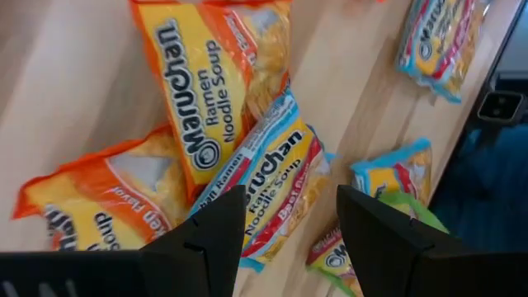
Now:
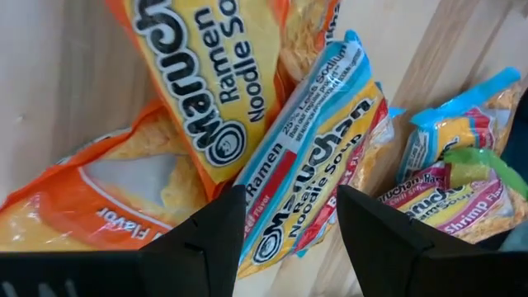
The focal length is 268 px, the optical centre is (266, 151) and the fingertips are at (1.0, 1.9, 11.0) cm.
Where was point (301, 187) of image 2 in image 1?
[255, 190]
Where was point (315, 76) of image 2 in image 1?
[266, 114]
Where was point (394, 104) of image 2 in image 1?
[337, 154]
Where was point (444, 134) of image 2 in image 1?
[375, 179]
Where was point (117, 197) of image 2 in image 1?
[126, 181]
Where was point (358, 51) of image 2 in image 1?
[291, 101]
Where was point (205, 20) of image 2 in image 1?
[203, 75]
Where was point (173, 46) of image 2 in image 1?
[183, 87]
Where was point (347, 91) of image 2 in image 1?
[284, 123]
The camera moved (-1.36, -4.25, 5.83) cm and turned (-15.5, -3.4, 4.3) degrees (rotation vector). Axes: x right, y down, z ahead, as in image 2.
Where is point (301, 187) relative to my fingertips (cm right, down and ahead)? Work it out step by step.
In image 1: (255, 190)
Lens distortion: small
Corrected for the turn = (255, 190) rotated by (15.5, 3.4, -4.3) degrees = (271, 117)
Shift in y = 117 - 187 = -70 px
Pixels from centre = 117 - 151 = -34 px
Depth = (focal length · move down - pixels from centre · move ahead) / shift = (268 · (-4.25) - (-34) · 5.83) / (-70) = (-1139 - (-198.22)) / (-70) = -940.78 / (-70) = 13.4 cm
Right of the camera = (x - centre x) · depth / focal length = (301 - 266) · 13.4 / 268 = 1.8 cm
Down from the camera = (y - centre y) · depth / focal length = (187 - 151) · 13.4 / 268 = 1.8 cm
Offset = (right, down, depth) - fingertips = (1.8, 1.8, 13.4) - (1.0, 1.9, 11.0) = (0.8, -0.1, 2.4) cm
Would the fingertips close on that exact spot? no
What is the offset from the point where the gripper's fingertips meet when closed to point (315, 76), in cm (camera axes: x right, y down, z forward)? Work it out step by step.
In image 1: (266, 114)
Lens distortion: small
Corrected for the turn = (266, 114) rotated by (15.5, 3.4, -4.3) degrees = (277, 35)
Shift in y = 35 - 76 = -41 px
Pixels from centre = 35 - 151 = -116 px
Depth = (focal length · move down - pixels from centre · move ahead) / shift = (268 · (-4.25) - (-116) · 5.83) / (-41) = (-1139 - (-676.28)) / (-41) = -462.72 / (-41) = 11.3 cm
Right of the camera = (x - centre x) · depth / focal length = (315 - 266) · 11.3 / 268 = 2.1 cm
Down from the camera = (y - centre y) · depth / focal length = (76 - 151) · 11.3 / 268 = -3.2 cm
Offset = (right, down, depth) - fingertips = (2.1, -3.2, 11.3) - (1.0, 1.9, 11.0) = (1.1, -5.1, 0.3) cm
Would the fingertips close on that exact spot? no
